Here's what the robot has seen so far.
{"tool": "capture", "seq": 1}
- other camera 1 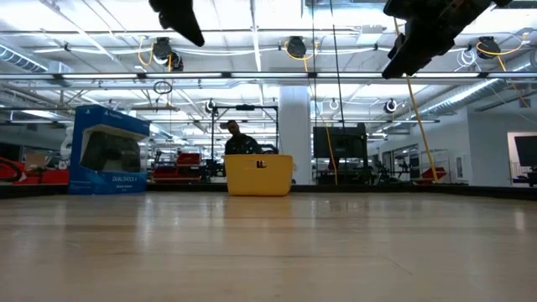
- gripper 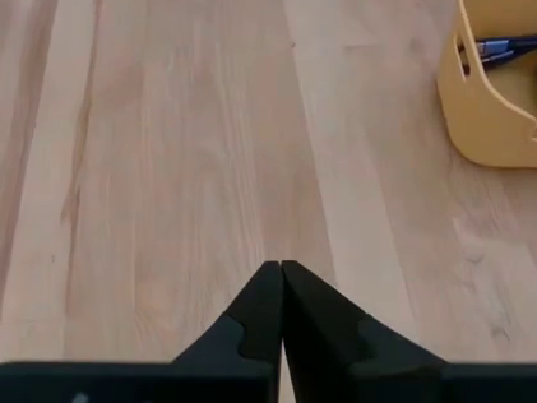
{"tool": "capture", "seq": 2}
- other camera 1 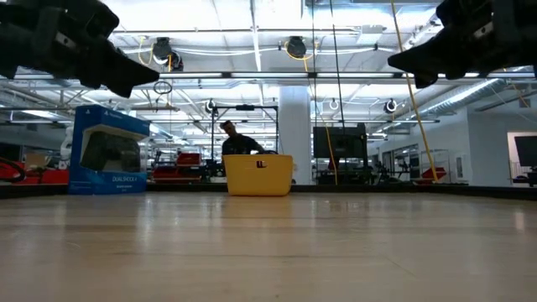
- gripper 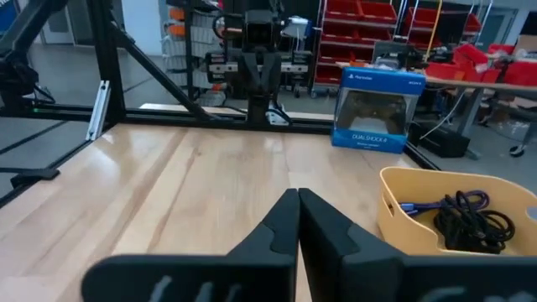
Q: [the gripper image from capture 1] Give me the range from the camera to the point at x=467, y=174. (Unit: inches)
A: 13.1
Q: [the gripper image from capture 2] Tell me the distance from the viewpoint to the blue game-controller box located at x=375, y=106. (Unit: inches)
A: 24.3
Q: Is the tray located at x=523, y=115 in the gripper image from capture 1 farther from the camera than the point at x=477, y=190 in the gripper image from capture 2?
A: No
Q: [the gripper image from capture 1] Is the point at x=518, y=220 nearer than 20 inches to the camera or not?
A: Yes
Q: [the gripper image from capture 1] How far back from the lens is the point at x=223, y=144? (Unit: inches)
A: 13.3
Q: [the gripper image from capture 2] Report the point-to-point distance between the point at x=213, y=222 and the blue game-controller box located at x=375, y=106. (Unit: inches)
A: 17.6
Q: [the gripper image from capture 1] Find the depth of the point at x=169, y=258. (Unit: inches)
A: 11.5
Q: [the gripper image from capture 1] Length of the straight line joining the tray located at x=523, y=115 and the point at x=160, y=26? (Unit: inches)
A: 12.6
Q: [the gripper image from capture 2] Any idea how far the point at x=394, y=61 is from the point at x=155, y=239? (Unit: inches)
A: 104.5
